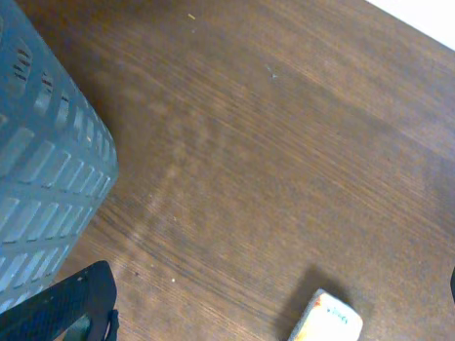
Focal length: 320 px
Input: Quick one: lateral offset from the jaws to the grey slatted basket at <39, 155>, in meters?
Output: It comes to 0.135 meters to the left.
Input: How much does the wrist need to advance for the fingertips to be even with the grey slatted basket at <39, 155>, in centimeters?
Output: 9.3 centimeters from the fingertips.
